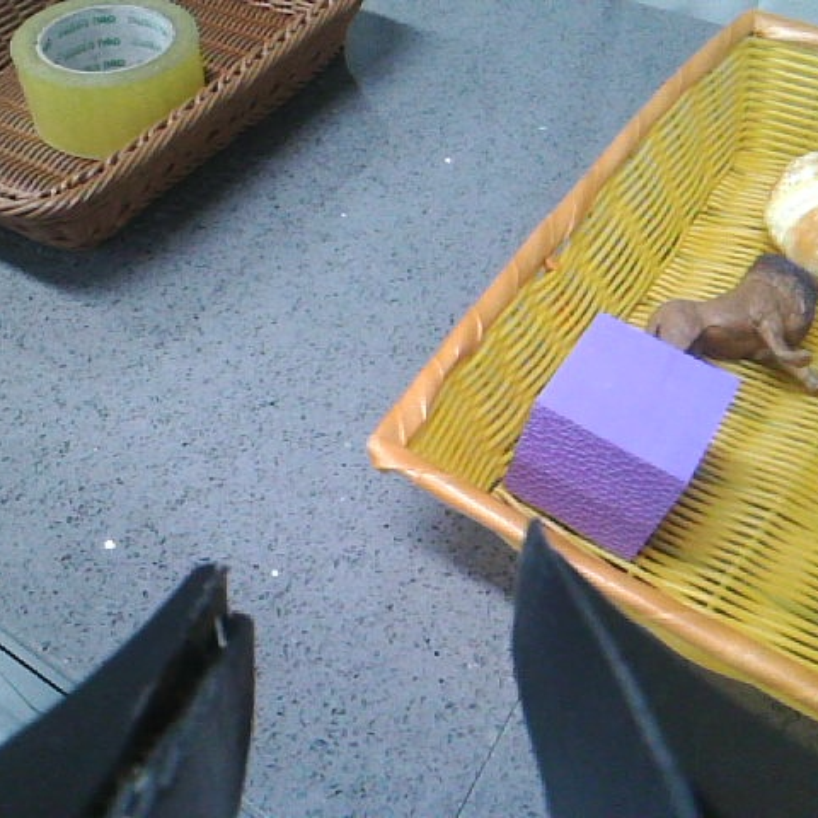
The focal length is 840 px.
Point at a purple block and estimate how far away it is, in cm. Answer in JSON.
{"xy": [626, 418], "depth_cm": 30.7}
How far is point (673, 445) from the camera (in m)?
0.301
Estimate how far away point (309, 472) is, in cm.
38.4
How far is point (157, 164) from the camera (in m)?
0.452
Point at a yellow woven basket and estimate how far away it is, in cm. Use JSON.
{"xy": [772, 578], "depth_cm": 33.8}
